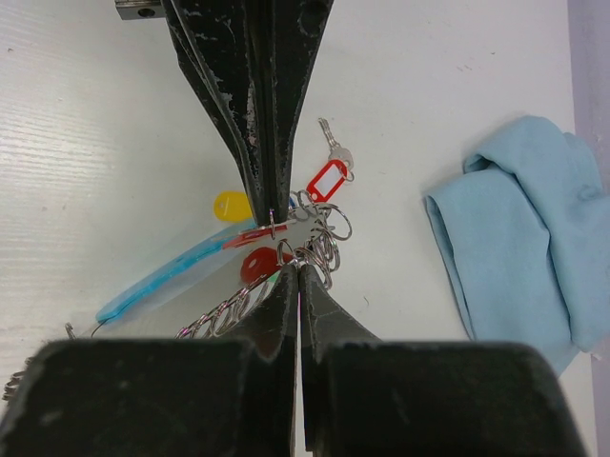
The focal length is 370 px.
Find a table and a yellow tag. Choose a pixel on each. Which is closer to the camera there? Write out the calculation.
Table: pixel (115, 114), depth ≈ 24.9 cm
Yellow tag: pixel (231, 204), depth ≈ 28.2 cm
Compare the depths: 24.9 < 28.2
Closer to the camera: table
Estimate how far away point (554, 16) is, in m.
0.542
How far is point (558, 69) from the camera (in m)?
0.533
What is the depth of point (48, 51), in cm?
23.4
